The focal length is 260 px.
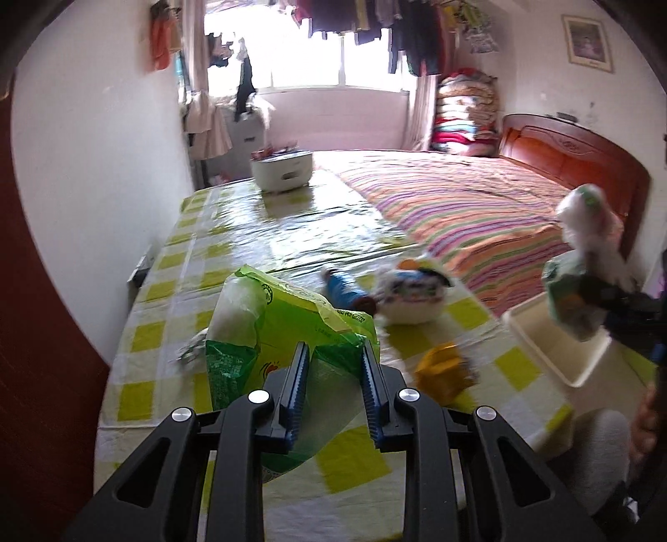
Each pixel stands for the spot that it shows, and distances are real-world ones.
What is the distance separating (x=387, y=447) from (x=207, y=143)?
1.947 metres

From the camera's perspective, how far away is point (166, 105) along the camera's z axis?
89.9 cm

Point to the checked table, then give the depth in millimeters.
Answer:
[150,333], 300 millimeters

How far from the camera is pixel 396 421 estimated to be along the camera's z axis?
69mm

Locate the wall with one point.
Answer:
[96,175]

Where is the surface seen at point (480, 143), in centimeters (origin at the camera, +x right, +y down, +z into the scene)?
(153.1, -145.1, 205.6)

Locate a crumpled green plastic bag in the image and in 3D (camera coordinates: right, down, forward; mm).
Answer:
(288,316), at (-23, 17, 129)

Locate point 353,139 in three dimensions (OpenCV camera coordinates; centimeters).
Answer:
(22.7, -164.1, 259.9)

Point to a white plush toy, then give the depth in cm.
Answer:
(412, 292), 29.7 cm

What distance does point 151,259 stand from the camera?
0.782 m

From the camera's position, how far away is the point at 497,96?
5.920 ft

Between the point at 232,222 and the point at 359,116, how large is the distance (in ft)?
8.489

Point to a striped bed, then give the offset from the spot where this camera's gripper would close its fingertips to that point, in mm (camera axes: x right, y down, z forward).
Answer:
(471, 200), offset (444, -301, 579)

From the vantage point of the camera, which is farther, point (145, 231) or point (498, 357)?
point (145, 231)

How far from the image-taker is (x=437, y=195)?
2.355ft

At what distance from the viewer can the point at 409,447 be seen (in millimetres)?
61

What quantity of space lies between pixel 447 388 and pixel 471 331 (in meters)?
0.122

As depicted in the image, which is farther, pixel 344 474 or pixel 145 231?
pixel 145 231

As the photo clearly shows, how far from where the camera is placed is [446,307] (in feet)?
1.111

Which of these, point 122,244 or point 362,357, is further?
point 122,244

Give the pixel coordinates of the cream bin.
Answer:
[559, 350]

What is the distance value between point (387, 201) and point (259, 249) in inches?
16.56

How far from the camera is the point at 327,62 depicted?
199.5cm
